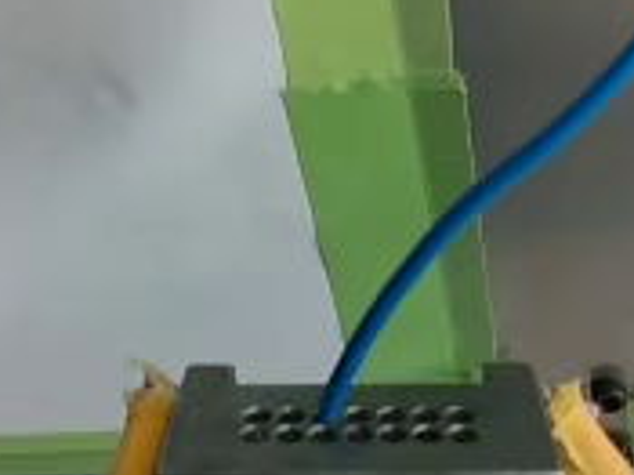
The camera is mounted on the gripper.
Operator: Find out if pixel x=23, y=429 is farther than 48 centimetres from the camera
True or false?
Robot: False
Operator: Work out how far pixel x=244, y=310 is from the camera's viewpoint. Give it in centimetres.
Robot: Its depth is about 31.9 centimetres.
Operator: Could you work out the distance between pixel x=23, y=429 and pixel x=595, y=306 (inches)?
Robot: My estimate is 7.9 inches.
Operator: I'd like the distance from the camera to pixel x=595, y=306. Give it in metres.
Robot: Estimated at 0.298 metres.
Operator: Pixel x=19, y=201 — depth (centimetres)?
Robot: Estimated at 30.3 centimetres.
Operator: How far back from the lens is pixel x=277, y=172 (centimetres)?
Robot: Roughly 28.2 centimetres.
